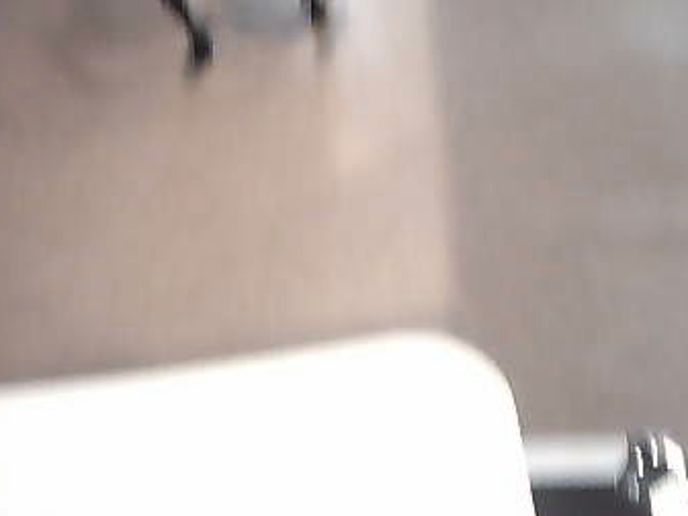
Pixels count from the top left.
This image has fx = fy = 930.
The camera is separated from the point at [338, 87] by 2022mm.
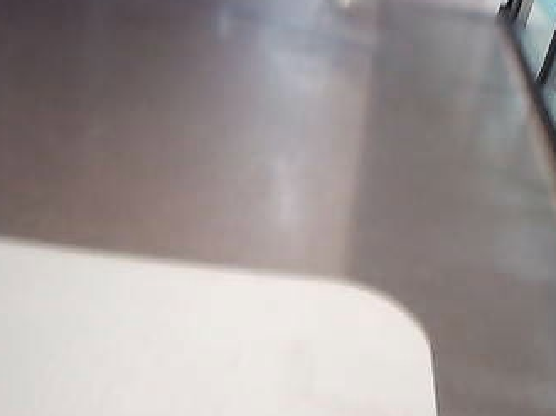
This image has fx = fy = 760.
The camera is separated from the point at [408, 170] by 2443mm.
